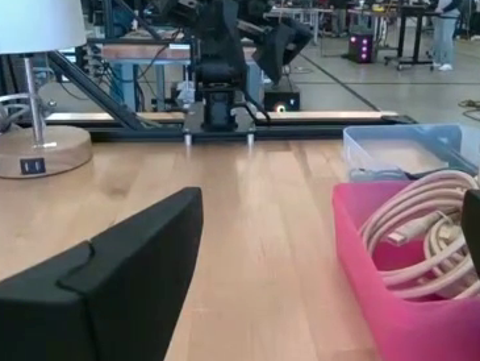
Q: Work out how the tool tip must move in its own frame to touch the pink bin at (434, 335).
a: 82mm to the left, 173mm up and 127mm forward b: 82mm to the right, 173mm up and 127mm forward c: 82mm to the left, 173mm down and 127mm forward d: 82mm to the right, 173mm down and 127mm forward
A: d: 82mm to the right, 173mm down and 127mm forward
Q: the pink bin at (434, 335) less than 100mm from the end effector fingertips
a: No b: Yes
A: a: No
